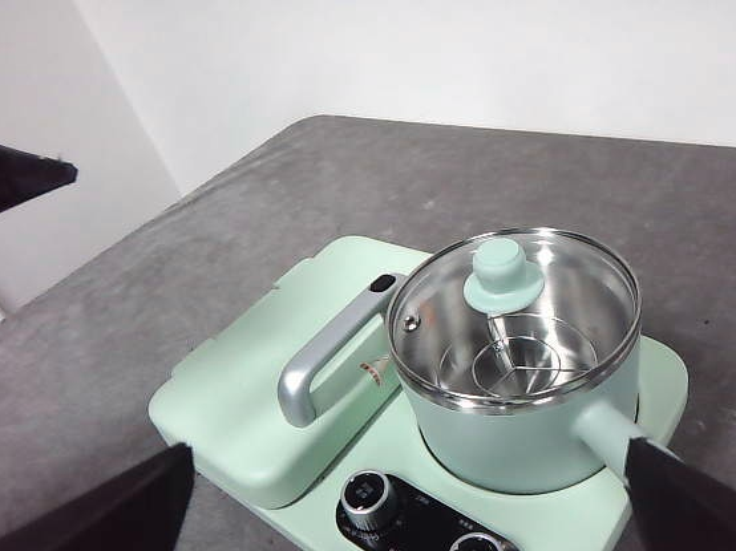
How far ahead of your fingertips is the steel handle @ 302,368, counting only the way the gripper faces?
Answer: roughly 262 mm
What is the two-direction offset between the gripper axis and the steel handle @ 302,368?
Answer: left by 73 mm, then down by 108 mm
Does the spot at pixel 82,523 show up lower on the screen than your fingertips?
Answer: yes
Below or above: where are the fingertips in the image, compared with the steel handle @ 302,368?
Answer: below
